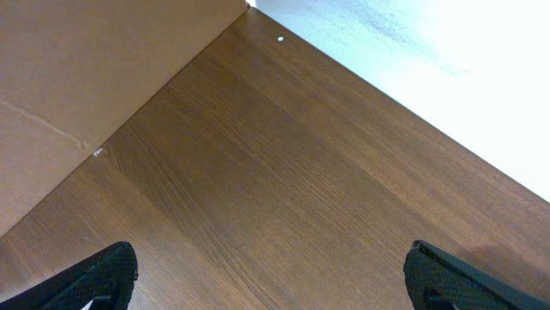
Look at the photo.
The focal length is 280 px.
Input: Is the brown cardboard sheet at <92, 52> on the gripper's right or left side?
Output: left
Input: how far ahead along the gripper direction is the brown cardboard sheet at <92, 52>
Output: roughly 34.4 centimetres
